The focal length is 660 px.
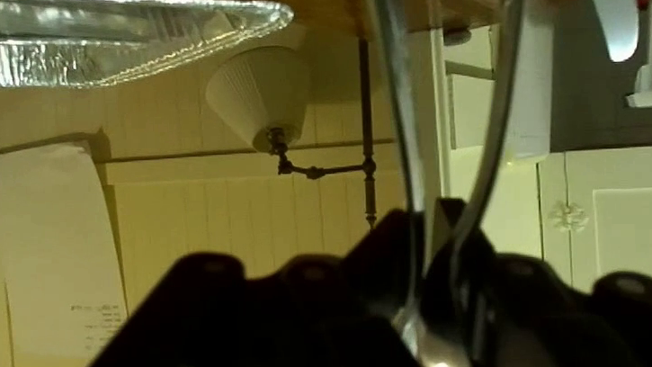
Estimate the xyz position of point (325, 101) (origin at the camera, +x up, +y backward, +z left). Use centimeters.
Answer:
(21.6, -172.3, 0.3)

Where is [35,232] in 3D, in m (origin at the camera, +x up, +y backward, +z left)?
(-0.182, -2.410, 1.079)

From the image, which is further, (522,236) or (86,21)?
(522,236)

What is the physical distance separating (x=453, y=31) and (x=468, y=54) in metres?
0.059

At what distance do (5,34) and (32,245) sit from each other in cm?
243.5

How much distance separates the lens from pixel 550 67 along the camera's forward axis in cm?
121.8

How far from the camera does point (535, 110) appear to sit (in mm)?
1135

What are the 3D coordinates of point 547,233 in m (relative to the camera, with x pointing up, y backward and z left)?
(-0.090, -1.220, -0.399)

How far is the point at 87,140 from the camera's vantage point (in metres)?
2.208

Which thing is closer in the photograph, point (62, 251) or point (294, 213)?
point (294, 213)

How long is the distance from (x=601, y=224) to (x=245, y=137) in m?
0.814

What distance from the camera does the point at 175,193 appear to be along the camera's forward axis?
6.675 ft

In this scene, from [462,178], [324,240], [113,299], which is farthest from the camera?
[113,299]

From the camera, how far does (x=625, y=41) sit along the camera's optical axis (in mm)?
341

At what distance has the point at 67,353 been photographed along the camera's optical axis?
2.412m

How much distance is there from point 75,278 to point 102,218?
0.286m

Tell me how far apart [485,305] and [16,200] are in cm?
260.3

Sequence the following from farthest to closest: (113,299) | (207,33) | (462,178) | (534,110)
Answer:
(113,299), (534,110), (462,178), (207,33)

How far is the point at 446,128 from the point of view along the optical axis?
0.757 m

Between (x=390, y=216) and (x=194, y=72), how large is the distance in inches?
73.06

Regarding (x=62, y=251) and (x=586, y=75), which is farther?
(x=62, y=251)

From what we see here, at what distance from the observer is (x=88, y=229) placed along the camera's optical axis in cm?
225.7

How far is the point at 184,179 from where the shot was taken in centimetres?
200.9
